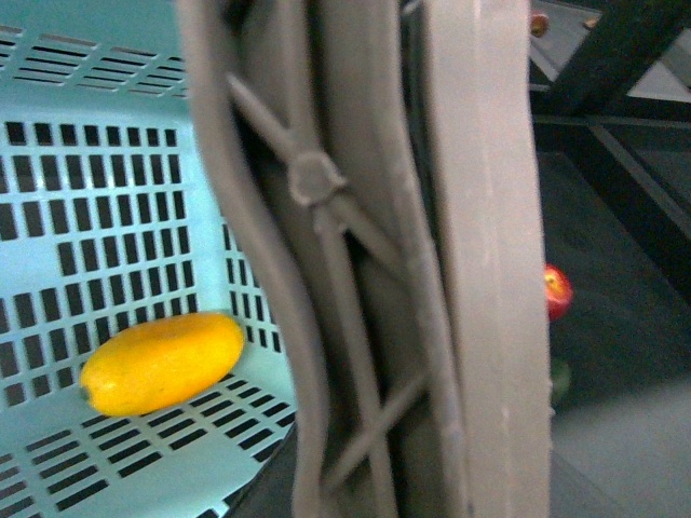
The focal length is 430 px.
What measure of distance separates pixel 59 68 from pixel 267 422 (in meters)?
0.230

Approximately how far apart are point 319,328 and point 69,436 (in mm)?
272

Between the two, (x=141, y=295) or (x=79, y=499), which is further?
(x=141, y=295)

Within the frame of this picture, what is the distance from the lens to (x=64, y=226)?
27.5cm

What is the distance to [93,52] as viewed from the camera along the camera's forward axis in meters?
0.200

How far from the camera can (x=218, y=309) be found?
0.337m

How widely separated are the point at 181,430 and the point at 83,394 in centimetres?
7.5

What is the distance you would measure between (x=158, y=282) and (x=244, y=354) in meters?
0.084

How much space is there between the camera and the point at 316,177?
0.070 m

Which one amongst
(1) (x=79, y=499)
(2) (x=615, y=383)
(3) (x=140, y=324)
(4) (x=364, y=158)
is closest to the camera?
(4) (x=364, y=158)

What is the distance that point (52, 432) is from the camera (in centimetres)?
27.3

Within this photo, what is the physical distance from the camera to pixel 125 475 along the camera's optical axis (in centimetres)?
24.3

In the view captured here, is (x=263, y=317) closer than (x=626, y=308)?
Yes

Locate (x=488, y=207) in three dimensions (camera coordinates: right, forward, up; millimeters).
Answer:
(24, 73, 10)

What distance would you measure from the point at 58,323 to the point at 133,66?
0.166 m

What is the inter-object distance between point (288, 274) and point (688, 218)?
0.919 meters

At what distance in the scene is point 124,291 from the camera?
299mm

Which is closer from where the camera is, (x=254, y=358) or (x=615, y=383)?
(x=254, y=358)

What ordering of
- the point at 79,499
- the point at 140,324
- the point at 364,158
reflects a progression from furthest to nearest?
the point at 140,324
the point at 79,499
the point at 364,158

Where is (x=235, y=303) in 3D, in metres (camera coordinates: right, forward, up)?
(-0.087, 0.343, -0.031)

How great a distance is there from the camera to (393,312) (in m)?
0.073

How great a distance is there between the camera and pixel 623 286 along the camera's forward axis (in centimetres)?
71.5

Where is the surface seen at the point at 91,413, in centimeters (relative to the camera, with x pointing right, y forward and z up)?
(-17.2, 28.9, -10.1)
